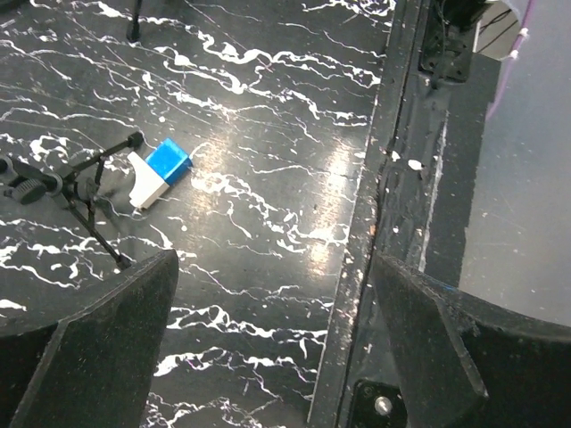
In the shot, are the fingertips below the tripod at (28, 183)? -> yes
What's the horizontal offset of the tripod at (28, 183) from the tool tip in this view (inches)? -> left 7.1 in
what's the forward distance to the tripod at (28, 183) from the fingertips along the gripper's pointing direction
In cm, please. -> approximately 9.7 cm
